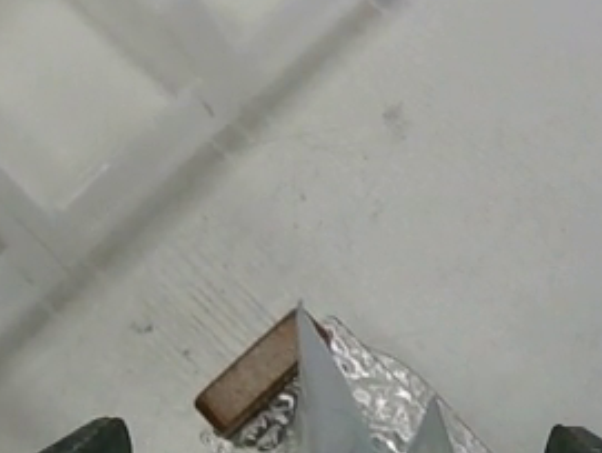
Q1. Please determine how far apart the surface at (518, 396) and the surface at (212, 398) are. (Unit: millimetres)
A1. It's about 160 mm.

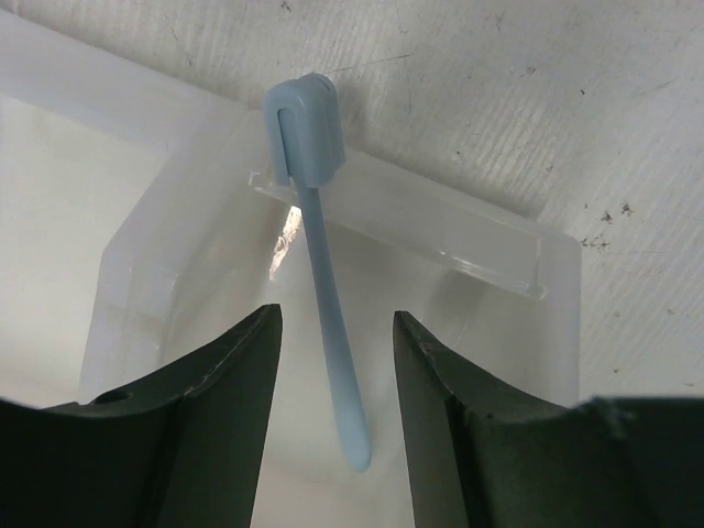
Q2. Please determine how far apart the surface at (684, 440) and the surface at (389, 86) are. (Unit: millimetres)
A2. It's about 151 mm.

